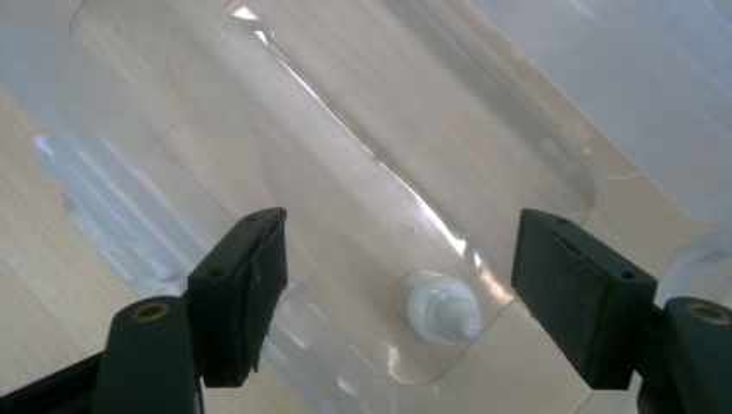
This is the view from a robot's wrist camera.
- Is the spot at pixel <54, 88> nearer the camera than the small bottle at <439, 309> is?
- No
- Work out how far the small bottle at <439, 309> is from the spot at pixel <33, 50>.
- They're about 271 mm apart.
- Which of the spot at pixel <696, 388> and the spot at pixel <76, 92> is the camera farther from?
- The more distant is the spot at pixel <76, 92>.
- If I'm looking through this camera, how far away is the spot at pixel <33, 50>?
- Looks like 219 mm.
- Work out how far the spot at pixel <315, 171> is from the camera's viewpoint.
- The camera is 220 mm from the spot at pixel <315, 171>.
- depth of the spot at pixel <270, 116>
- It's roughly 222 mm from the lens.
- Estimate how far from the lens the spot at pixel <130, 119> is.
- 218 mm or so.
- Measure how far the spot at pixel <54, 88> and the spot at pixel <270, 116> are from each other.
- Close to 126 mm.
